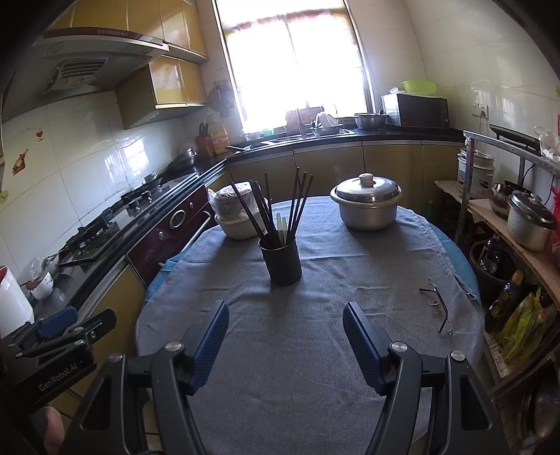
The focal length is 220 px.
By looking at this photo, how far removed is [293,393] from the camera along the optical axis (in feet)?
0.904

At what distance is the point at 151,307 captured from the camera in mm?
495

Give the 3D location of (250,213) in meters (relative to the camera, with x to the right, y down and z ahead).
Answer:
(-0.072, -0.070, 0.456)

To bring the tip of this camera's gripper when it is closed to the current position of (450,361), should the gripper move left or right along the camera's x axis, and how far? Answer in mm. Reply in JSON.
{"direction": "right", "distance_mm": 69}

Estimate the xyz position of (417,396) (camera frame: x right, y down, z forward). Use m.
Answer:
(0.045, 0.051, 0.048)

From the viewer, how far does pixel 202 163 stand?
4.874 feet

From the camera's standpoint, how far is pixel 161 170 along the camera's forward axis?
4.527 feet

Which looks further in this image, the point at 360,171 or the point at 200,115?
the point at 200,115

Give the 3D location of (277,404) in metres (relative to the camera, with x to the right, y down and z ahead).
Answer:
(-0.010, 0.240, 0.264)

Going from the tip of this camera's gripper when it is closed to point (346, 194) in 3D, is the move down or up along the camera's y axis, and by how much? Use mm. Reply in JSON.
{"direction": "up", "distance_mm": 180}

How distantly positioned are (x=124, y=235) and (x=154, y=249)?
0.129 meters

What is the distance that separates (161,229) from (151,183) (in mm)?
438

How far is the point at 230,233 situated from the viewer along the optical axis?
67.2 cm

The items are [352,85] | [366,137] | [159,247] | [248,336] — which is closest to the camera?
[248,336]

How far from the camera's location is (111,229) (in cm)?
60.7

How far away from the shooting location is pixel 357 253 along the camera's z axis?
1.700ft

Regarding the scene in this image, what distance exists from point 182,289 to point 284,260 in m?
0.311

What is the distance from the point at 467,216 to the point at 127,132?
1993 mm

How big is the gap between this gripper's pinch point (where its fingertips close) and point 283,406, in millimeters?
243

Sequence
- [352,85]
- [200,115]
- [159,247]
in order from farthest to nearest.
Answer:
[200,115] > [352,85] > [159,247]

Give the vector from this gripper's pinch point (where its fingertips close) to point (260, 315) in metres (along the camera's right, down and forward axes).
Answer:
(-0.048, 0.106, 0.294)

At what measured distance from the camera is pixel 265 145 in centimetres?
135.7

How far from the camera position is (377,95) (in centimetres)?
132.9

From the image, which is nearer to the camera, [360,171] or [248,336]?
[248,336]

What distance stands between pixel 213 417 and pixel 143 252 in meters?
0.544

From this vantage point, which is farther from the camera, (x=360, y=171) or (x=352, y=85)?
(x=352, y=85)

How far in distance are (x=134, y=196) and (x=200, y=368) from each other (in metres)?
1.099
